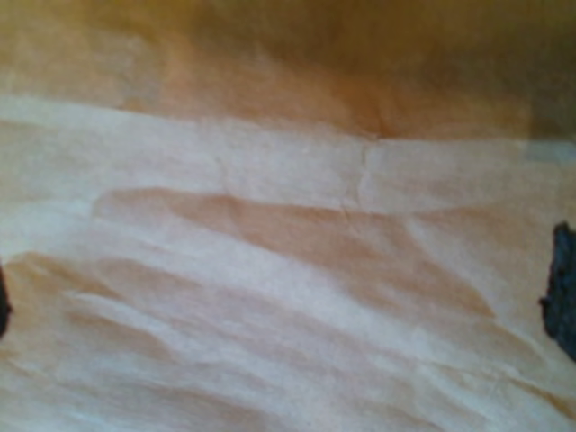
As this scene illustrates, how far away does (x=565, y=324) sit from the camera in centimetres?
12.5

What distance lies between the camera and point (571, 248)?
123mm

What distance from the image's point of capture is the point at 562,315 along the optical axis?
126mm
